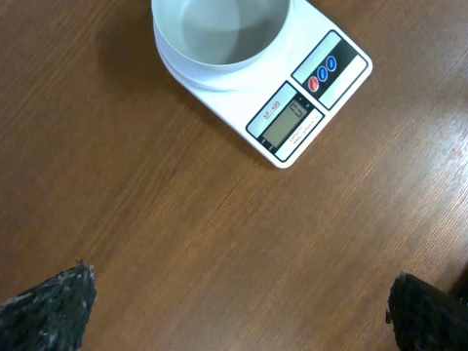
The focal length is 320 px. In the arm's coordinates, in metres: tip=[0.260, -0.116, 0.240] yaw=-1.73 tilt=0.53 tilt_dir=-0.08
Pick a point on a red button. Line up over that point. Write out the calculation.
Red button: pixel (315, 84)
Where the gripper would land: (256, 224)
Gap right in the picture ≈ 0.061 m
Gap up in the picture ≈ 0.149 m
Picture right, in the arm's axes = (cos(yaw), sin(yaw)) = (cos(-1.73), sin(-1.73)) = (-0.159, -0.987)
Picture up, in the arm's axes = (-sin(yaw), cos(yaw)) = (0.987, -0.159)
Move = gap right × picture right + gap up × picture up = 0.061 × (-0.159, -0.987) + 0.149 × (0.987, -0.159) = (0.137, -0.084) m
New position = tip + move = (0.260, -0.116) + (0.137, -0.084) = (0.397, -0.200) m
Length of the move = √(0.137² + (-0.084)²) = 0.161 m
Lined up already (within 0.02 m)? 0.161 ≥ 0.02, so no
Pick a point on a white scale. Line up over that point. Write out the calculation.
White scale: pixel (278, 98)
Where the gripper would land: (256, 224)
Gap right in the picture ≈ 0.022 m
Gap up in the picture ≈ 0.131 m
Picture right, in the arm's axes = (cos(yaw), sin(yaw)) = (cos(-1.73), sin(-1.73)) = (-0.159, -0.987)
Picture up, in the arm's axes = (-sin(yaw), cos(yaw)) = (0.987, -0.159)
Move = gap right × picture right + gap up × picture up = 0.022 × (-0.159, -0.987) + 0.131 × (0.987, -0.159) = (0.126, -0.043) m
New position = tip + move = (0.260, -0.116) + (0.126, -0.043) = (0.386, -0.159) m
Length of the move = √(0.126² + (-0.043)²) = 0.133 m
Lined up already (within 0.02 m)? 0.133 ≥ 0.02, so no
